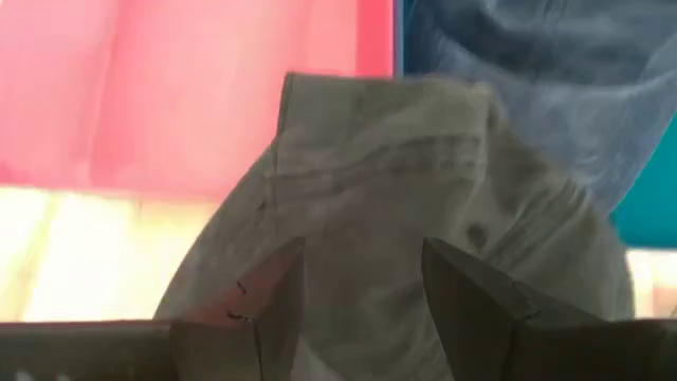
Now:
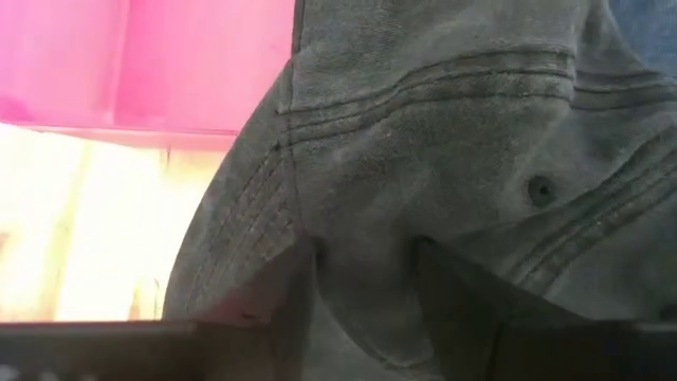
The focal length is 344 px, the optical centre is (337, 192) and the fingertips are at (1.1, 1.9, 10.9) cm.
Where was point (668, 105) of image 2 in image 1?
[544, 173]
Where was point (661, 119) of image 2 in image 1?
[541, 182]
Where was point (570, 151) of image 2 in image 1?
[490, 206]
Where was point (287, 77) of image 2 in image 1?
[273, 151]
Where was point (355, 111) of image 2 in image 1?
[329, 178]
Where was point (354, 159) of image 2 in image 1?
[329, 215]
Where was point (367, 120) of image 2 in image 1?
[338, 184]
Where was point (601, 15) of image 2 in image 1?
[496, 113]
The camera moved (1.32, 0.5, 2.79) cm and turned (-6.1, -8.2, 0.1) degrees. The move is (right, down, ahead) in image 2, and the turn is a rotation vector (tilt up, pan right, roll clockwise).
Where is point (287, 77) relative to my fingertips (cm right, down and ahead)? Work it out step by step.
Match in image 1: (273, 151)
Lens distortion: small
Without the rotation = (273, 151) rotated by (6.1, 8.2, -0.1) degrees = (322, 114)
Shift in y = 114 - 77 = 37 px
Pixels from centre = 114 - 192 = -78 px
Depth = (focal length * move down - pixels from centre * move ahead) / shift = (344 * 0.5 - (-78) * 2.79) / 37 = (172 - (-217.62)) / 37 = 389.62 / 37 = 10.5 cm
Right of the camera = (x - centre x) * depth / focal length = (287 - 337) * 10.5 / 344 = -1.5 cm
Down from the camera = (y - centre y) * depth / focal length = (77 - 192) * 10.5 / 344 = -3.5 cm
From the fingertips = (right, down, depth) - fingertips = (-1.5, -3.5, 10.5) - (1.1, 1.9, 10.9) = (-2.6, -5.4, -0.4) cm
Would closing now pinch that exact spot? no
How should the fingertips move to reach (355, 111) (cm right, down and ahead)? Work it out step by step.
Match in image 1: (329, 178)
Lens distortion: small
Without the rotation = (329, 178) rotated by (6.1, 8.2, -0.1) degrees = (379, 141)
Shift in y = 141 - 111 = 30 px
Pixels from centre = 141 - 192 = -51 px
Depth = (focal length * move down - pixels from centre * move ahead) / shift = (344 * 0.5 - (-51) * 2.79) / 30 = (172 - (-142.29)) / 30 = 314.29 / 30 = 10.5 cm
Right of the camera = (x - centre x) * depth / focal length = (355 - 337) * 10.5 / 344 = 0.5 cm
Down from the camera = (y - centre y) * depth / focal length = (111 - 192) * 10.5 / 344 = -2.5 cm
From the fingertips = (right, down, depth) - fingertips = (0.5, -2.5, 10.5) - (1.1, 1.9, 10.9) = (-0.6, -4.4, -0.4) cm
Would closing now pinch that exact spot? no
